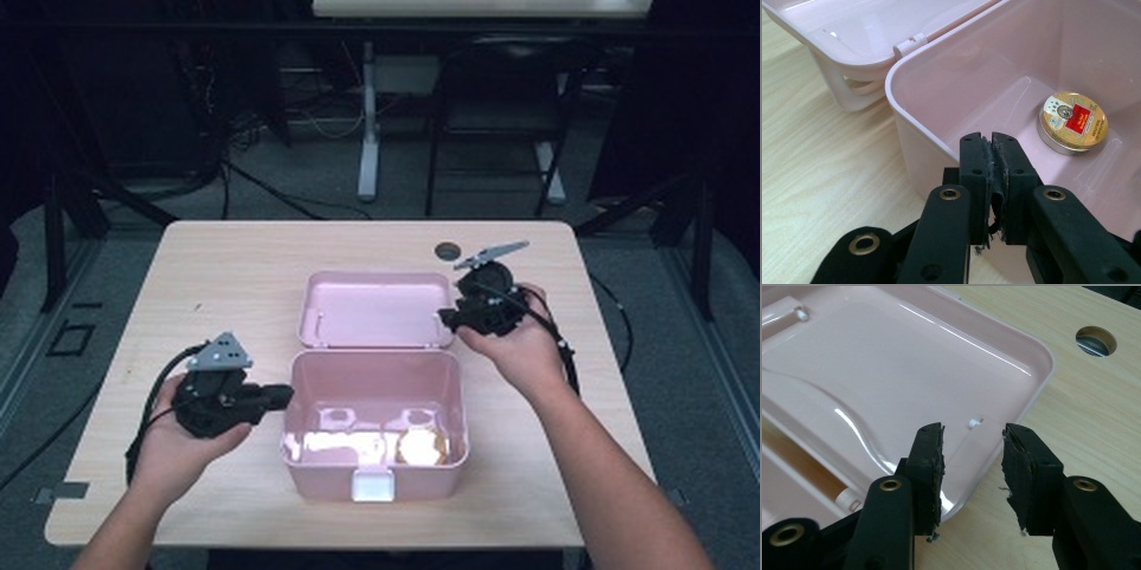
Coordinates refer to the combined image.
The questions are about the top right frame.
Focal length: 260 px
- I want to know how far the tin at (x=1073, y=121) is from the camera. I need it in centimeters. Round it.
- 26 centimeters
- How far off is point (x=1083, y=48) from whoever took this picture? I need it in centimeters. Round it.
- 26 centimeters
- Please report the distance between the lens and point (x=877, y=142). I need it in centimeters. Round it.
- 26 centimeters
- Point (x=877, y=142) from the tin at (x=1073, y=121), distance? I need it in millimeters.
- 202 millimeters
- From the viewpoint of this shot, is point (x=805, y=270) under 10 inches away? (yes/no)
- yes
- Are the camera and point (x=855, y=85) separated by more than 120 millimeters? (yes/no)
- yes
